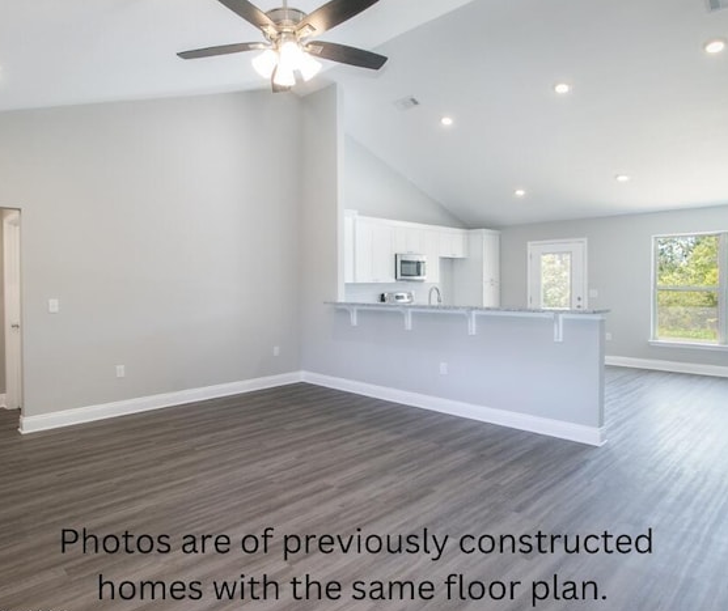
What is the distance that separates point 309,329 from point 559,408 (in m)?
3.27

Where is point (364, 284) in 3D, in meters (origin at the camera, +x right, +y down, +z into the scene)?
(0.00, -0.32, 7.56)

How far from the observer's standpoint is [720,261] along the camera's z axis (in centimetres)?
724

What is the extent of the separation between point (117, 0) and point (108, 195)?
109 inches

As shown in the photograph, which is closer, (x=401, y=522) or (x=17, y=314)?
(x=401, y=522)

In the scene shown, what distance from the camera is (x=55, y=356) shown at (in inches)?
178

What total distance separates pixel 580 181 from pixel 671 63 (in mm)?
2532

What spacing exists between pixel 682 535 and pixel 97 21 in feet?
13.8

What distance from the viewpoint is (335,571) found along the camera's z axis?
2330mm

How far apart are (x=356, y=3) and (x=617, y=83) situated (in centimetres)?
365

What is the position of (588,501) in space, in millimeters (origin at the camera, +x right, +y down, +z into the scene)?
(1373, 1204, 3095)

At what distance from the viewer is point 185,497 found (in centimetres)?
310

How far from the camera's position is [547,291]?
29.0ft

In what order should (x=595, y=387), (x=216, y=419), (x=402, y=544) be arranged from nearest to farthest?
1. (x=402, y=544)
2. (x=595, y=387)
3. (x=216, y=419)

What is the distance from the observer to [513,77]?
5130 mm

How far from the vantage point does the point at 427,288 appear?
862 centimetres

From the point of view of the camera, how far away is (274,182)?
6.21m

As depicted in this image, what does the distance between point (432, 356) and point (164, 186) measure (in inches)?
134

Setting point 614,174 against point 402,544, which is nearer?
point 402,544

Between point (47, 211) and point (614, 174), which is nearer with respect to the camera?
point (47, 211)

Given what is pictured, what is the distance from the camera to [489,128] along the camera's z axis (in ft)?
20.2

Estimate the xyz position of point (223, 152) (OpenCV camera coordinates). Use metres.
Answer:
(-1.66, -1.81, 5.72)

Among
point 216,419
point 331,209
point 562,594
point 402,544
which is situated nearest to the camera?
point 562,594
